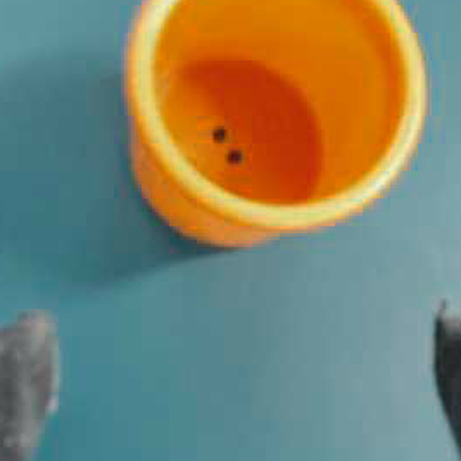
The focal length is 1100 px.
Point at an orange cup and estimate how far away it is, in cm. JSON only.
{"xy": [277, 94], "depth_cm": 27.5}
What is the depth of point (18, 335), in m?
0.141
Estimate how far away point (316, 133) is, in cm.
27.4
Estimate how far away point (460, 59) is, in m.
0.291
